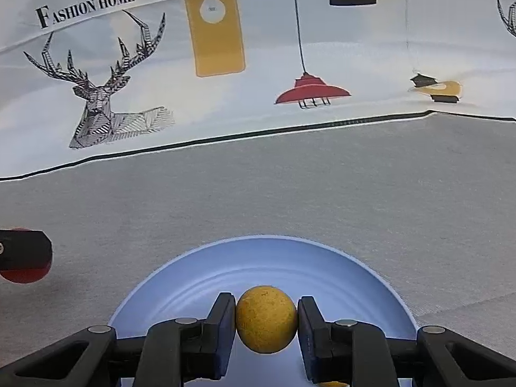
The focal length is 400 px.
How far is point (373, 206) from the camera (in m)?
0.310
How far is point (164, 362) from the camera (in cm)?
7.7
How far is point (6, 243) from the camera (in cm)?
14.4
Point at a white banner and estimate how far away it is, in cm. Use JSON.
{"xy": [249, 26], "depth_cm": 43.6}
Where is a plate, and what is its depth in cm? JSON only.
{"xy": [184, 288], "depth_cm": 26.2}
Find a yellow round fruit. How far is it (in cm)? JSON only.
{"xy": [266, 314], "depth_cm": 12.9}
